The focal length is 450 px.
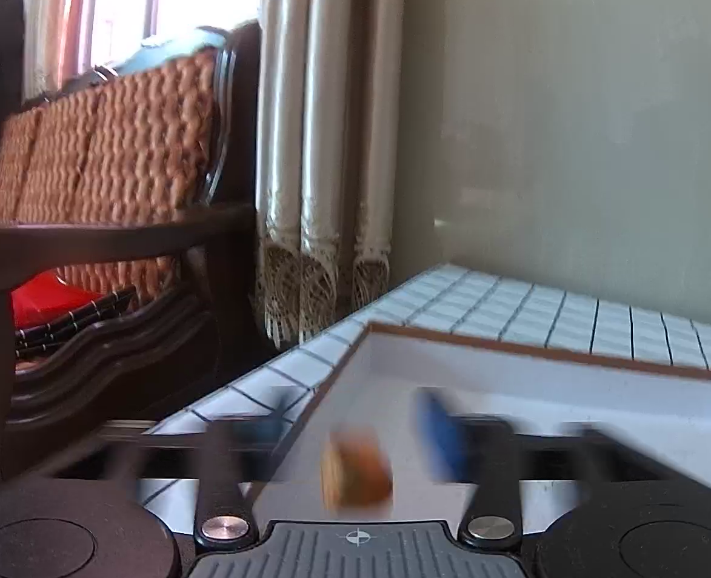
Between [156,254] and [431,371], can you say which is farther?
[156,254]

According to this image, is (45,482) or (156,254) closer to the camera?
(45,482)

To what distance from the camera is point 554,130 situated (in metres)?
0.568

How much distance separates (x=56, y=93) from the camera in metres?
1.184

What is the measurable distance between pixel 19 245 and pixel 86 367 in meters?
0.225

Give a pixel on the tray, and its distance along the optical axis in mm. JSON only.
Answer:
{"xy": [600, 396], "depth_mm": 305}

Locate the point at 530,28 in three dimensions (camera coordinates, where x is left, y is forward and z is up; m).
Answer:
(-0.253, 0.543, 0.376)

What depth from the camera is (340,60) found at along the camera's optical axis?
0.574m

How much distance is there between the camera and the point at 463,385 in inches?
13.19

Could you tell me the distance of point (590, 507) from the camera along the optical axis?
0.198ft

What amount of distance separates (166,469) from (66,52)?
191.8cm

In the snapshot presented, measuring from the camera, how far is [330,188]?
24.46 inches

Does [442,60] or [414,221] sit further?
[414,221]

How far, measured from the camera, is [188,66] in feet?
2.382

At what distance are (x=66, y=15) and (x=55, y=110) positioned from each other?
56.9 centimetres

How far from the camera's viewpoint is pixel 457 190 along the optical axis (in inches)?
26.23

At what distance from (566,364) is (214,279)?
1.839 ft

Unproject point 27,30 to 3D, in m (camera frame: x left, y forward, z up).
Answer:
(1.409, 1.317, 1.107)
